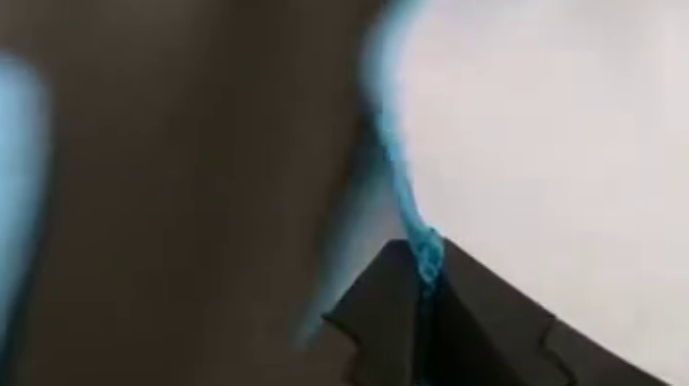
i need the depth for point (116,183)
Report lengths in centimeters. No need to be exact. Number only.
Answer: 21
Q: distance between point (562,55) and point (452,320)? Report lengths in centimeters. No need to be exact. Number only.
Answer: 23
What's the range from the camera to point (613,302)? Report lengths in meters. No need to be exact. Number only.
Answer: 0.21
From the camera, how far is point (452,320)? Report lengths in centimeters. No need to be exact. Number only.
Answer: 8
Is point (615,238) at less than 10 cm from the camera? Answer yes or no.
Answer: No
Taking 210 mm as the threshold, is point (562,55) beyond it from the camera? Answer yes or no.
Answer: Yes
